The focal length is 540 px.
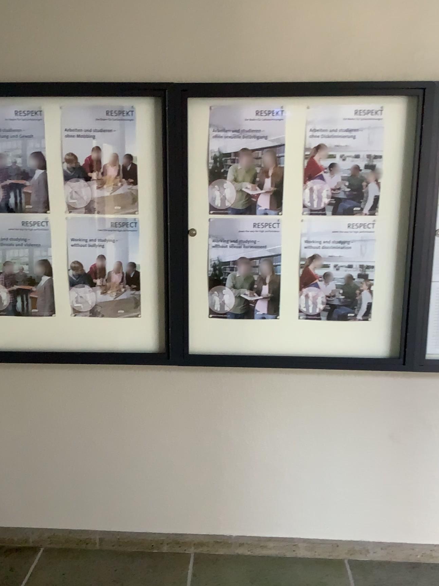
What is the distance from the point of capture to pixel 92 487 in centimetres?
245

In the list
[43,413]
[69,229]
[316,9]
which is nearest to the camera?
[316,9]

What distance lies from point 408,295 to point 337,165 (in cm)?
59

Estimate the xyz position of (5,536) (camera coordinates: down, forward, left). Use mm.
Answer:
(1101, 2480, 972)

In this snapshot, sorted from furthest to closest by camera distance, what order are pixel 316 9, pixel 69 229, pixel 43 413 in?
pixel 43 413 > pixel 69 229 > pixel 316 9

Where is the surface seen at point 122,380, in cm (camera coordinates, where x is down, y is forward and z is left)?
(38, 235, 42)

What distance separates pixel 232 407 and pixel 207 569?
2.25 ft

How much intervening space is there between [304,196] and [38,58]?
117cm

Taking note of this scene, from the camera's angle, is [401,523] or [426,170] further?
[401,523]

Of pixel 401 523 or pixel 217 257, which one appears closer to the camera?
pixel 217 257

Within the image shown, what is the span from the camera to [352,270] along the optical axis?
2.21 metres

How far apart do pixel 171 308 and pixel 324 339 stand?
25.7 inches

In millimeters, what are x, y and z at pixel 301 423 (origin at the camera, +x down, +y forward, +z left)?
(561, 2351, -353)

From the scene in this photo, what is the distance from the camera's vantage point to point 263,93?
6.71ft

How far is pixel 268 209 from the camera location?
217cm

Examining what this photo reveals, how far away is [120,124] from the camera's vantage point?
2135 millimetres

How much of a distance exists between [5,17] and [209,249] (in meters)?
1.20

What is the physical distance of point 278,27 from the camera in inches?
79.9

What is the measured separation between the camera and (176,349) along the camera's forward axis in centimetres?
230

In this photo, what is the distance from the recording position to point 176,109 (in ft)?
6.84

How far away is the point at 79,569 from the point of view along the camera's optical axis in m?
2.32

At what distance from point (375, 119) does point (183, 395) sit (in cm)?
137

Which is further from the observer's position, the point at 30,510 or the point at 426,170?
the point at 30,510
